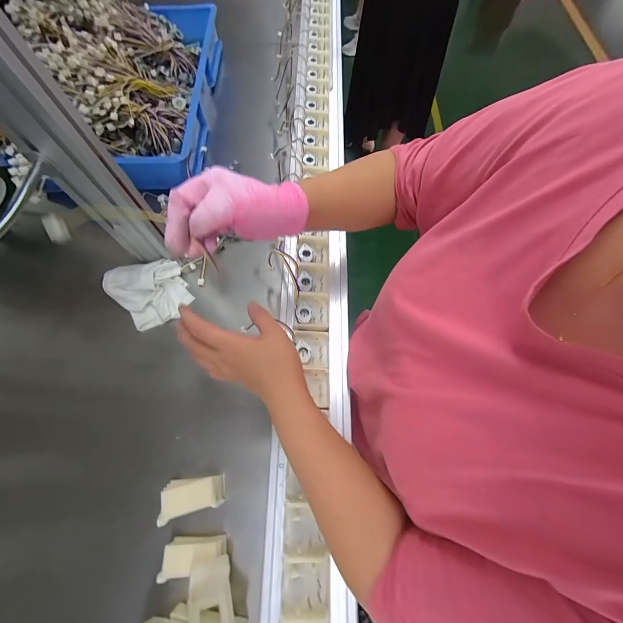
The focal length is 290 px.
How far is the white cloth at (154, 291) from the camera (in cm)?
56.6
